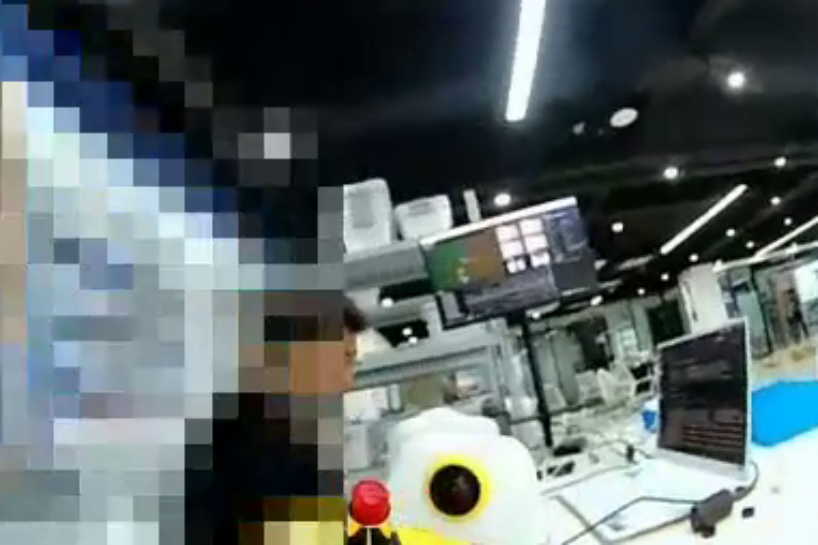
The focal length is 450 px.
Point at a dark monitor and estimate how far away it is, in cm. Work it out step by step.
Position in the image: (497, 267)
Opposite edges: (496, 217), (524, 309)
Size in pixels = sqrt((524 - 496)^2 + (309 - 217)^2) = 96 px
Actual size: about 36.1 cm
Depth = focal length * actual size / size in pixels = 450 * 36.1 / 96 = 169.2 cm
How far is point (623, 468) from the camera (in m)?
0.897
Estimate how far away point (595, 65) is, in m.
2.381
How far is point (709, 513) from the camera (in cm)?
43.4
